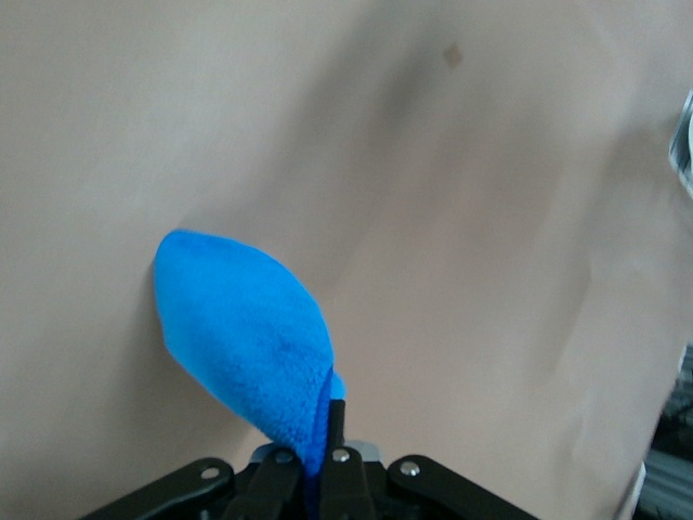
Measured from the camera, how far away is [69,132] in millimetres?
343

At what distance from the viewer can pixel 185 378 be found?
0.381 meters

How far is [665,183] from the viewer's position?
795 mm

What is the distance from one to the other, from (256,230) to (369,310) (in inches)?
6.13

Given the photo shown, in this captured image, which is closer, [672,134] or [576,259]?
[576,259]

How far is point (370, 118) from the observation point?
0.482m

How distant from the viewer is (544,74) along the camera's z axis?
0.631 meters

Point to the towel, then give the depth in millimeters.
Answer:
[244, 337], 164 millimeters

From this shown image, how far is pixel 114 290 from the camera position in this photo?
1.165 feet

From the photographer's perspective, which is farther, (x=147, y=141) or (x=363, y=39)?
(x=363, y=39)

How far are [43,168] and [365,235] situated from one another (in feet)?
0.991

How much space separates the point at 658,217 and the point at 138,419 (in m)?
0.899

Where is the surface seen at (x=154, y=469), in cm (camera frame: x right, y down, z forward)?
(-17.2, 18.0, 36.6)

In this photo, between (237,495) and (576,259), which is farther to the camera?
(576,259)

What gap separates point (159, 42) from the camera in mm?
377

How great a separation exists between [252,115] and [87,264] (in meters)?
0.205

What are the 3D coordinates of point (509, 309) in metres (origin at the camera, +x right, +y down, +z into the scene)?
(0.222, 0.062, 0.583)

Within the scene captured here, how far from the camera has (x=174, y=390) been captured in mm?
376
